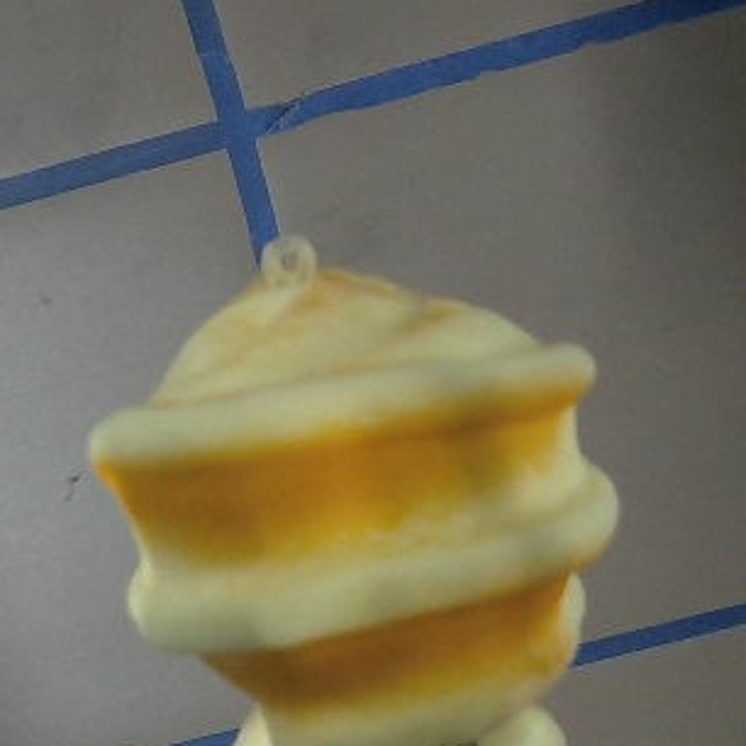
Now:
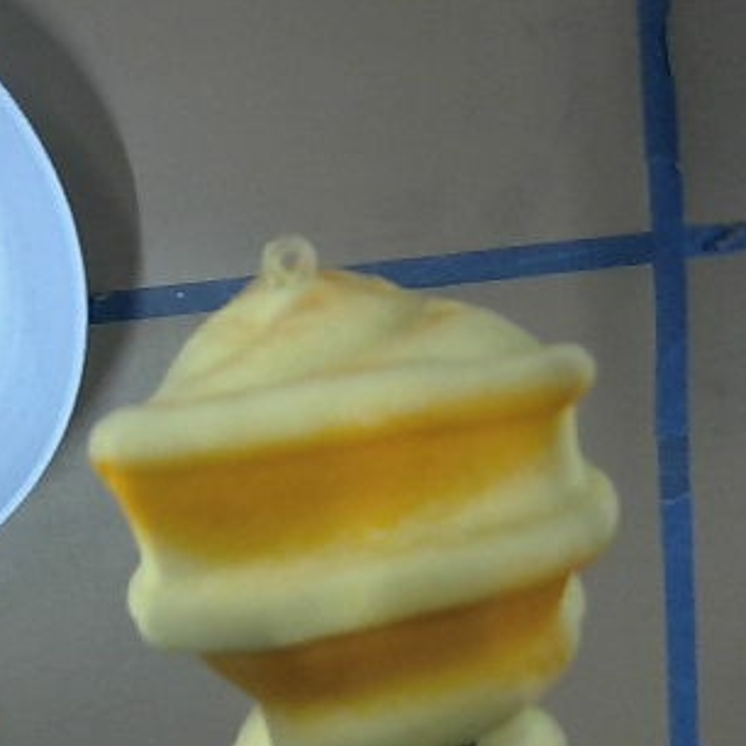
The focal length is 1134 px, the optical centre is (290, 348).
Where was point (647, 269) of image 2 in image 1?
[223, 154]
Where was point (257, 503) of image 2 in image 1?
moved
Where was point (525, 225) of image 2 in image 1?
[106, 131]
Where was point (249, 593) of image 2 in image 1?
moved
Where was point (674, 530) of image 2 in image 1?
hidden
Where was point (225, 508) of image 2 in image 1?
moved
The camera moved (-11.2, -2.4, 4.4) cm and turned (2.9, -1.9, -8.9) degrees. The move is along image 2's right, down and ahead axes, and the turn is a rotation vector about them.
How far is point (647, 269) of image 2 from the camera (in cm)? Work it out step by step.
Match in image 1: (223, 154)
Lens distortion: small
With the camera's turn undone = (223, 154) rotated by (-2.9, 1.9, 8.9) degrees = (287, 208)
Parallax in x = 287 - 647 = -360 px
Pixels from centre = 287 - 290 = -3 px
Depth = (focal length * move right - pixels from centre * move ahead) / parallax = (1134 * (-11.2) - (-3) * 4.4) / (-360) = (-12700.8 - (-13.2)) / (-360) = -12687.6 / (-360) = 35.2 cm
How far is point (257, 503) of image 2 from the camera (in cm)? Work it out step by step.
Match in image 1: it moved, so can't triangulate
Depth by eye ≈ 13.3 cm
